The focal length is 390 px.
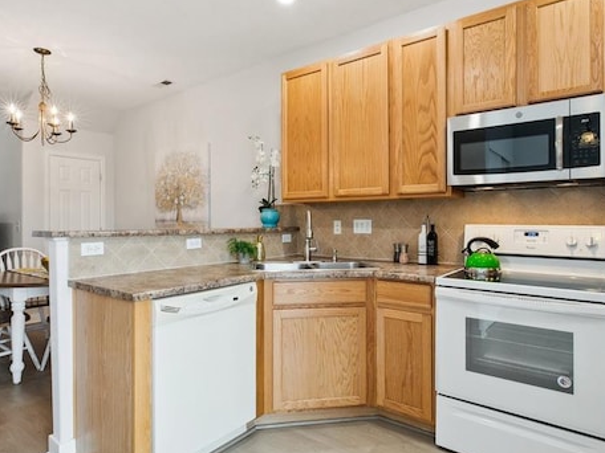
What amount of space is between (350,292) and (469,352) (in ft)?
2.38

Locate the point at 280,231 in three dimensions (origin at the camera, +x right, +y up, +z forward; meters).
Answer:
(-0.17, -0.03, 3.18)

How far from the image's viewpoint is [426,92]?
239 cm

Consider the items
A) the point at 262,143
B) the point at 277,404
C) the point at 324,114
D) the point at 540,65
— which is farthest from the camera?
the point at 262,143

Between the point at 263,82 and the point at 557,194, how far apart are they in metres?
2.63

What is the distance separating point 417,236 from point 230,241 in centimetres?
133

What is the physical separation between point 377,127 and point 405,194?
49cm

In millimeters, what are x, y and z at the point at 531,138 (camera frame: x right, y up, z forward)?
(1219, 472, 2027)

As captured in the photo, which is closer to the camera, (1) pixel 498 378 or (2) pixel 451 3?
(1) pixel 498 378

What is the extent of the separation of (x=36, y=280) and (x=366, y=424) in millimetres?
2748

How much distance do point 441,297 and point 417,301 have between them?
0.54 feet

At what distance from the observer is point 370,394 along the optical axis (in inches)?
95.1

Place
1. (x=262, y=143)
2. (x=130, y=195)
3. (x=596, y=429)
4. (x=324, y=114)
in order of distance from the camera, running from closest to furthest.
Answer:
(x=596, y=429) < (x=324, y=114) < (x=262, y=143) < (x=130, y=195)

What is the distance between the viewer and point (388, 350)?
2339 mm

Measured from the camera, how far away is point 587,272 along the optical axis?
2.06 meters

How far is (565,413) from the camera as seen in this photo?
5.68 feet

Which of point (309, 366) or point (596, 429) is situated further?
point (309, 366)

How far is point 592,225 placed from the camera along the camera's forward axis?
2.10 meters

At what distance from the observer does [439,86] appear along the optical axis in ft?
7.62

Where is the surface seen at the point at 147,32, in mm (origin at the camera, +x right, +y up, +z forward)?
(-1226, 1553, 3102)

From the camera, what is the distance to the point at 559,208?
221cm

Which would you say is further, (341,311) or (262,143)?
(262,143)

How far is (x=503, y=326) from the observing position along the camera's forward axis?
1.90 metres
